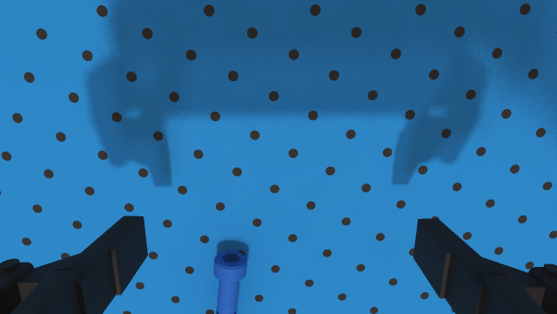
<question>In the approach direction, what's the distance between the fingertips and the bolt?</question>
<answer>2.1 cm</answer>
<question>In the approach direction, what's the distance between the fingertips and the spot at (x=415, y=141)?</question>
<answer>3.9 cm</answer>
<question>In the approach direction, what's the distance between the fingertips and the spot at (x=343, y=47)?</question>
<answer>3.8 cm</answer>
<question>In the approach direction, what's the distance between the fingertips and the spot at (x=145, y=137)?</question>
<answer>3.6 cm</answer>
<question>From the wrist camera, does the bolt show up left or right of the gripper?</question>
<answer>left</answer>
<question>Determine the lateral and vertical displacement of the end effector required to align it with the spot at (x=343, y=47) in the gripper's frame.</question>
<answer>2.6 cm to the right, then 6.7 cm up</answer>
<question>Test item: indicate whether the spot at (x=145, y=137) is located left or right of the gripper.</question>
<answer>left</answer>
